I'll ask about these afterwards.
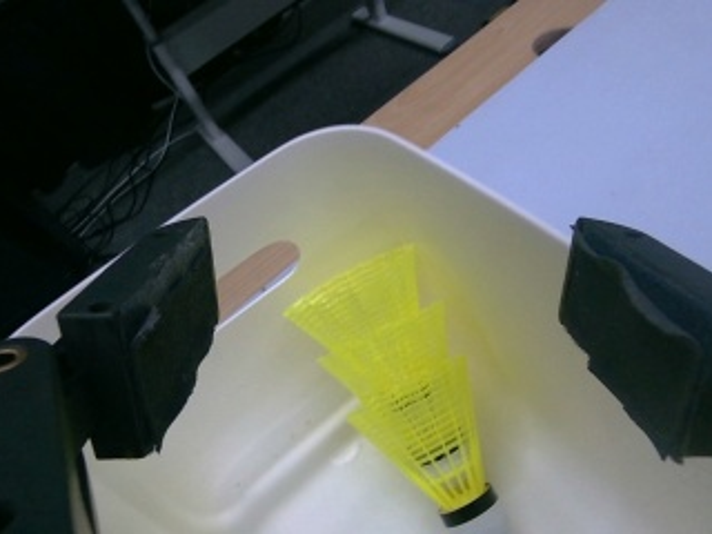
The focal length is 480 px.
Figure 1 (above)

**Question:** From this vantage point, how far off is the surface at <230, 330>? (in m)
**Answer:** The depth is 0.228 m.

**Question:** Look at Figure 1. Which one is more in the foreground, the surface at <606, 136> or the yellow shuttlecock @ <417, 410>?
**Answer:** The yellow shuttlecock @ <417, 410>, by the look of it.

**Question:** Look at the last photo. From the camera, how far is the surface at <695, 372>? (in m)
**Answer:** 0.070 m, roughly.

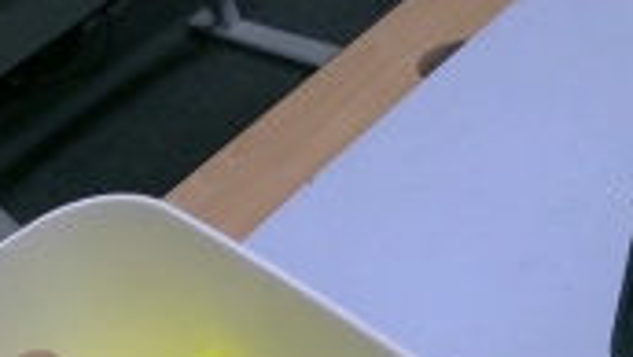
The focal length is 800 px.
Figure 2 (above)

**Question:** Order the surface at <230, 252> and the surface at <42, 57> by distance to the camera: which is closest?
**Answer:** Should be the surface at <230, 252>.

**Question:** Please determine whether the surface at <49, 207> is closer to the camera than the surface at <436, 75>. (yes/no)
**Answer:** no

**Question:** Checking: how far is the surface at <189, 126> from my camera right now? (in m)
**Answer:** Around 1.751 m.

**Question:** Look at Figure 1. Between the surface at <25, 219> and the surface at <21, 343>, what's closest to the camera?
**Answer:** The surface at <21, 343> is nearer.

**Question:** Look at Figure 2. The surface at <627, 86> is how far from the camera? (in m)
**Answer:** I'd estimate 0.452 m.

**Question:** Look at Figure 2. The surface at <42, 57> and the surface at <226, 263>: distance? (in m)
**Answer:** ~1.999 m

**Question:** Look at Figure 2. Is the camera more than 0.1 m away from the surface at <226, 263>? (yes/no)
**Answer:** yes

